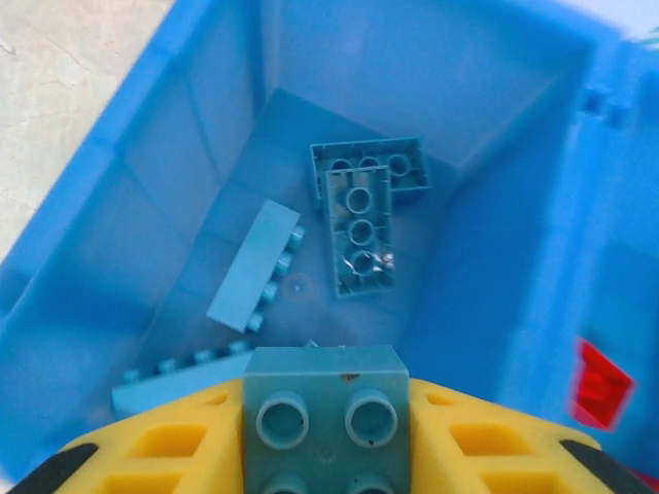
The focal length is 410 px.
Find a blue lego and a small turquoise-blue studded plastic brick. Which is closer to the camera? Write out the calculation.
Blue lego: at (248, 288), depth ~ 18.9 cm
Small turquoise-blue studded plastic brick: at (325, 411), depth ~ 7.6 cm
Compare the depths: 7.6 < 18.9
Closer to the camera: small turquoise-blue studded plastic brick
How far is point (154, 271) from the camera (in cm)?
18.3
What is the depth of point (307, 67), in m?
0.22
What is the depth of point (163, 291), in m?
0.20
